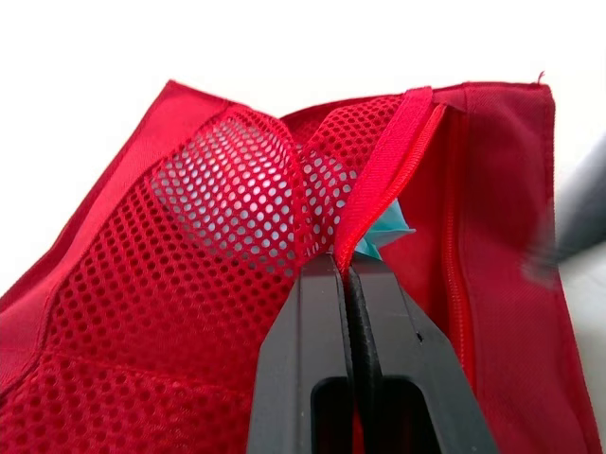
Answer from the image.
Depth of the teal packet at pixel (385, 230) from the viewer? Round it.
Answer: 0.11 meters
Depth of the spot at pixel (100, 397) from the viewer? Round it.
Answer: 0.09 meters
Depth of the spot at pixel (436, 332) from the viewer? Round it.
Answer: 0.06 meters
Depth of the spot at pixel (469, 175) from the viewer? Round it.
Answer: 0.12 meters
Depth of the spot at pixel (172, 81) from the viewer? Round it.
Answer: 0.19 meters
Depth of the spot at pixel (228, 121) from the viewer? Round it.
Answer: 0.15 meters
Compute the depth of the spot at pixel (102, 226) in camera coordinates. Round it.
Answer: 0.13 meters
